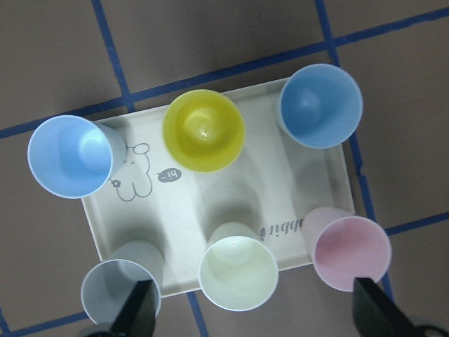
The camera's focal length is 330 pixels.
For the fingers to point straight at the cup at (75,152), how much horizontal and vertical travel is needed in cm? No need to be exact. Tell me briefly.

Translate 18 cm to the left and 5 cm up.

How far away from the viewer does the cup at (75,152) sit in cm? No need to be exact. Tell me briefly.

Close to 35 cm.

